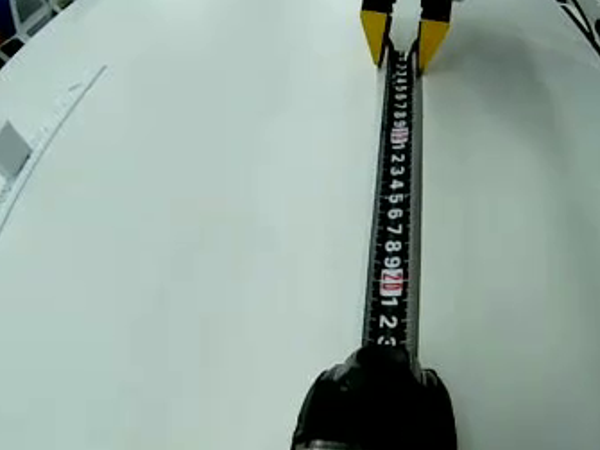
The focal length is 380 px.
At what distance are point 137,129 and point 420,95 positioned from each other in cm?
23.8

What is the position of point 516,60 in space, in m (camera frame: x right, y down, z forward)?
(0.180, -0.156, 0.278)

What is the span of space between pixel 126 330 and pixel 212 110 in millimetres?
183

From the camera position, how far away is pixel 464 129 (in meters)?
0.23

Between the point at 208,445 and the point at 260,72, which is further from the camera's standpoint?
the point at 260,72

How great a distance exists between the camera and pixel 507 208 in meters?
0.19

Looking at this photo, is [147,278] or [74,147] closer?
[147,278]

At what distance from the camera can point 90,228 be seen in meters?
0.26

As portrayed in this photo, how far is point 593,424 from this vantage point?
120 millimetres

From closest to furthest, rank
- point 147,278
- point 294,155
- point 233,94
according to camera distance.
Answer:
point 147,278 < point 294,155 < point 233,94

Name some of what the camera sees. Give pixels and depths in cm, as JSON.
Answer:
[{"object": "case", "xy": [369, 440], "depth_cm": 7.5}]

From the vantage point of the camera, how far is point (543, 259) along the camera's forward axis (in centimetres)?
17.2

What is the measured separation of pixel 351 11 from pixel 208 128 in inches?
8.35

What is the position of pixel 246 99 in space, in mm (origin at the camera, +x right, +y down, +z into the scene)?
(-46, -102, 298)

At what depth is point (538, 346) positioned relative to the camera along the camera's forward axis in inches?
5.83

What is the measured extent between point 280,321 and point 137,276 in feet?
0.33

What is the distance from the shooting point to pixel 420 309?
0.17 m

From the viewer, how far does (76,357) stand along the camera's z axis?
201mm
